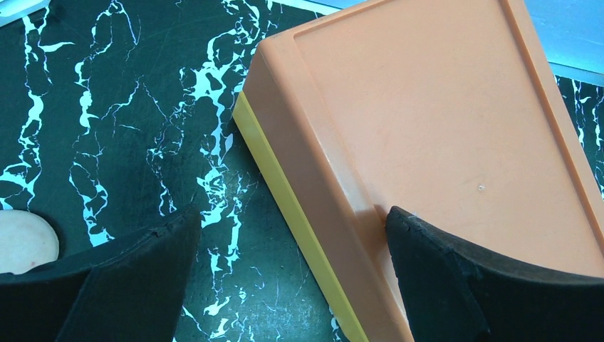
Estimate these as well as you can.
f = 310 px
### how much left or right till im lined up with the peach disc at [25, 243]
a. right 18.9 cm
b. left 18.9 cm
b. left 18.9 cm

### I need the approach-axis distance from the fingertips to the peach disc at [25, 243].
1.8 cm

